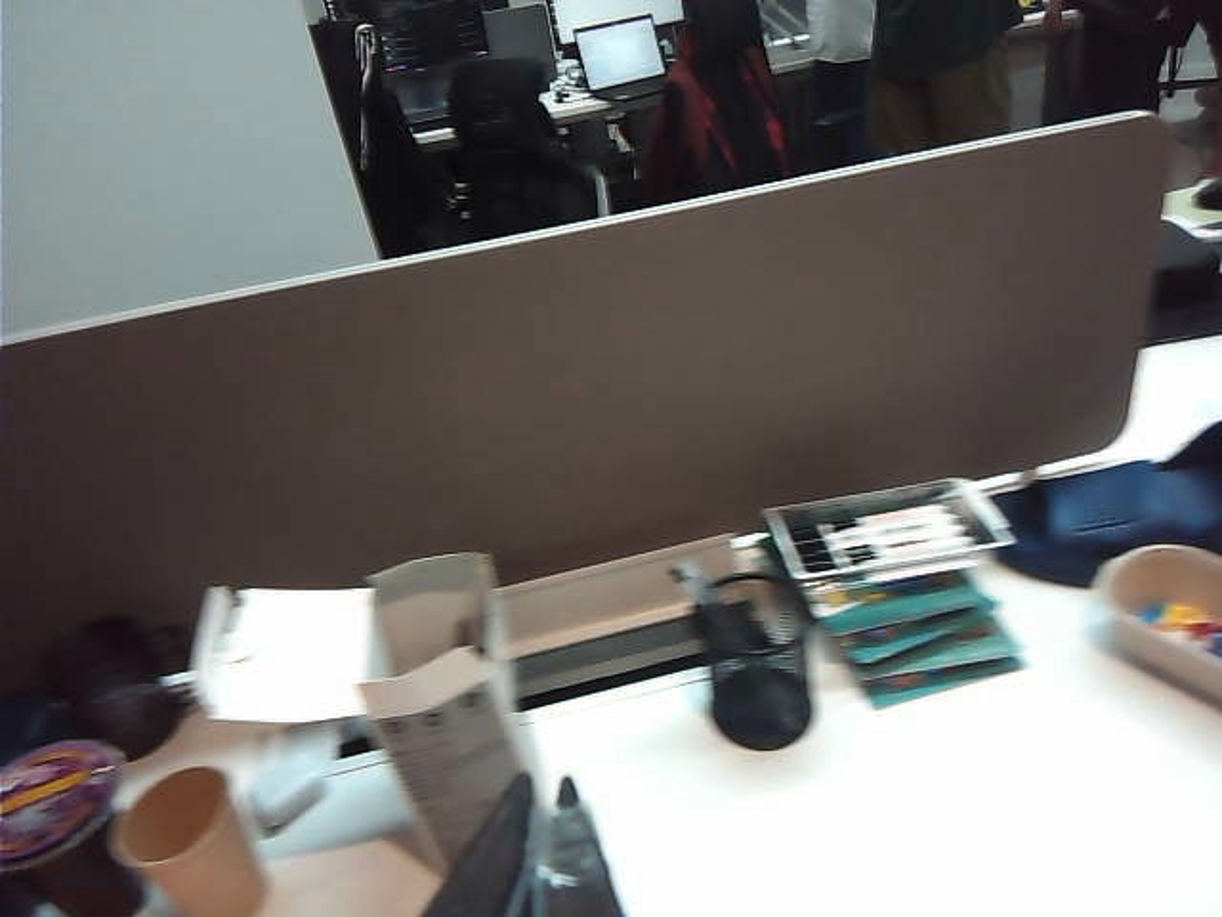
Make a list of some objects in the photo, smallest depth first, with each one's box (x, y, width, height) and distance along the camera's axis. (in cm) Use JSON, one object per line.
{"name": "white paper", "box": [195, 588, 189, 134], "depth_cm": 53.8}
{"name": "brown paper cup", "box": [111, 768, 156, 149], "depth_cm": 58.9}
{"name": "black mesh pen holder", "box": [695, 573, 120, 178], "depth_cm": 62.9}
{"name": "teal packet", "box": [863, 657, 160, 52], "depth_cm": 67.8}
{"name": "teal packet", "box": [838, 608, 140, 57], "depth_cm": 68.5}
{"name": "teal packet", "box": [855, 611, 165, 71], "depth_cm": 69.4}
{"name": "beige bowl", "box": [1094, 544, 128, 157], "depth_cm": 70.0}
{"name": "teal packet", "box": [815, 573, 180, 65], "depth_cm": 70.1}
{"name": "clear plastic tray", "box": [764, 480, 250, 105], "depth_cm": 73.2}
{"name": "black office chair", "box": [449, 59, 160, 182], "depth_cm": 169.5}
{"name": "laptop", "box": [575, 15, 91, 86], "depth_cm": 461.1}

